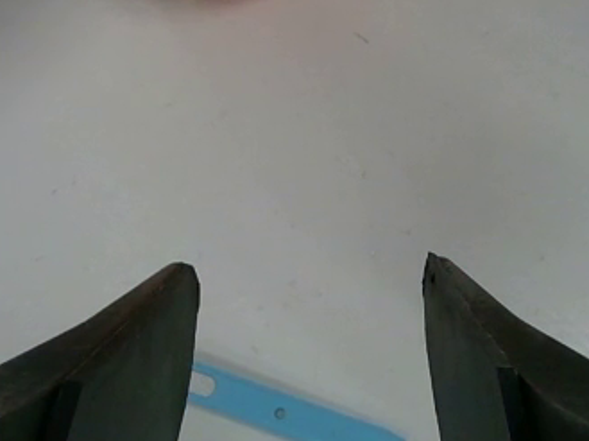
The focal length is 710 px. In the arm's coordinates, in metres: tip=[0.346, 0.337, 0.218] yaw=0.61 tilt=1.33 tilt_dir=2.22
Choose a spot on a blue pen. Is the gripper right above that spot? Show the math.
Blue pen: at (296, 416)
Going straight down, the gripper lands at: (397, 408)
Gap right in the image ≈ -0.044 m
Gap up in the image ≈ -0.003 m
Image right, in the arm's axes = (cos(yaw), sin(yaw)) = (cos(0.61), sin(0.61)) = (0.820, 0.573)
Image up, in the arm's axes = (-sin(yaw), cos(yaw)) = (-0.573, 0.820)
Move = gap right × image right + gap up × image up = -0.044 × (0.820, 0.573) + (-0.003) × (-0.573, 0.820) = (-0.034, -0.028) m
New position = tip + move = (0.346, 0.337) + (-0.034, -0.028) = (0.312, 0.309) m
Length of the move = √((-0.034)² + (-0.028)²) = 0.044 m
Lined up (within 0.02 m)? 0.044 ≥ 0.02, so no
